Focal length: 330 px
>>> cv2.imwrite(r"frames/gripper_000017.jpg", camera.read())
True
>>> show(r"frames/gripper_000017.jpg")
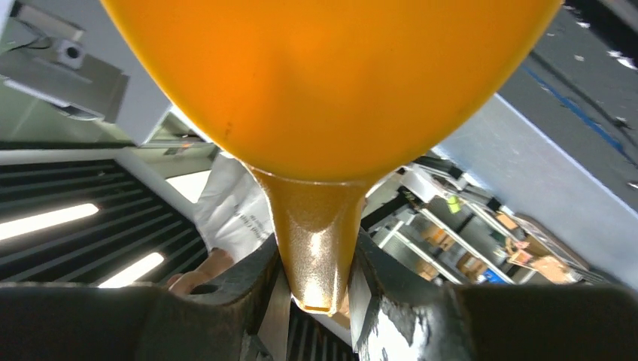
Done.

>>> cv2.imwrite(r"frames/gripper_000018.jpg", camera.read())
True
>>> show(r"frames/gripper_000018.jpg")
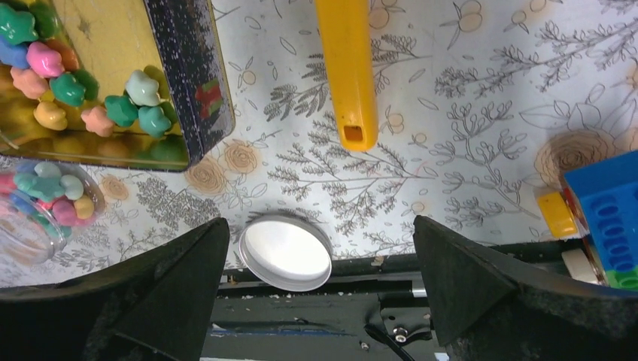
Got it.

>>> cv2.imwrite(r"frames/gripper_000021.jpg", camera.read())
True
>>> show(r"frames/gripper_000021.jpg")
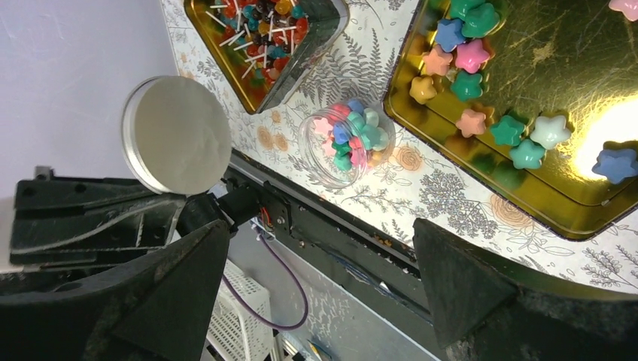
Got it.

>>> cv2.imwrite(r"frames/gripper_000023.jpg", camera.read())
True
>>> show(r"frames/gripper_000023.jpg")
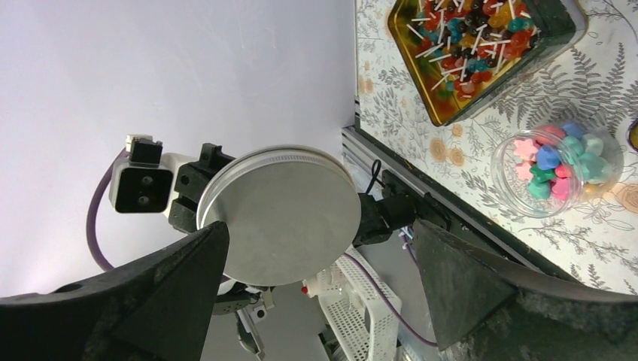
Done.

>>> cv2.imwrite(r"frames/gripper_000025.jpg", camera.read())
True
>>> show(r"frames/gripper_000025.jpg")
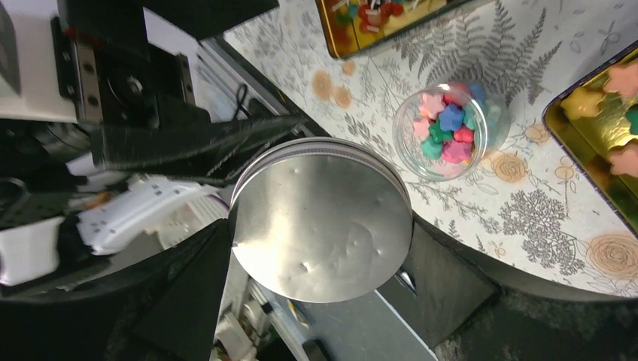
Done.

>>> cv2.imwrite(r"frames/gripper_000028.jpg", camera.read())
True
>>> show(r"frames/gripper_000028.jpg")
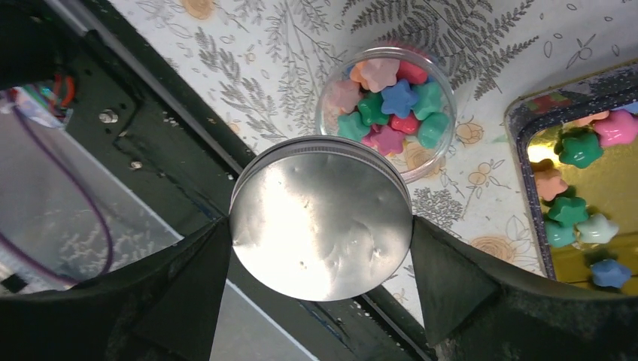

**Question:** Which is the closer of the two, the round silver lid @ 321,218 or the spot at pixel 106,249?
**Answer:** The round silver lid @ 321,218.

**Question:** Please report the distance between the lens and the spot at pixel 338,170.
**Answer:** Around 0.13 meters.

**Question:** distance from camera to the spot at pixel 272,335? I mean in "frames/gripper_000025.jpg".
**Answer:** Around 0.92 meters.

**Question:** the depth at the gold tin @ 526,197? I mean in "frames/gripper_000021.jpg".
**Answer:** Around 0.23 meters.

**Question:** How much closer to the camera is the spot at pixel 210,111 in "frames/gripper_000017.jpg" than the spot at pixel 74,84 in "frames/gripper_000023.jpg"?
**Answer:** 0.52 meters.

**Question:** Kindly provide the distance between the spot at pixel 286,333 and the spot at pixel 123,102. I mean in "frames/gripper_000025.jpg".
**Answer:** Around 0.74 meters.

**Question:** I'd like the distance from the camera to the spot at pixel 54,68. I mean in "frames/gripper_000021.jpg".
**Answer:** Around 0.56 meters.

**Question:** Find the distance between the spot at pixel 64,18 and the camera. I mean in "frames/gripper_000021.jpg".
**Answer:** Around 0.55 meters.

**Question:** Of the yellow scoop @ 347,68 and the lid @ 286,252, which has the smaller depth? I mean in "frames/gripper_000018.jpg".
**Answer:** The yellow scoop.

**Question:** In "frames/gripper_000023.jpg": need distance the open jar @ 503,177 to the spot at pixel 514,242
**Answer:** Around 0.09 meters.

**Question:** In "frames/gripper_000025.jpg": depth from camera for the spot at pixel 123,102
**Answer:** Around 0.19 meters.

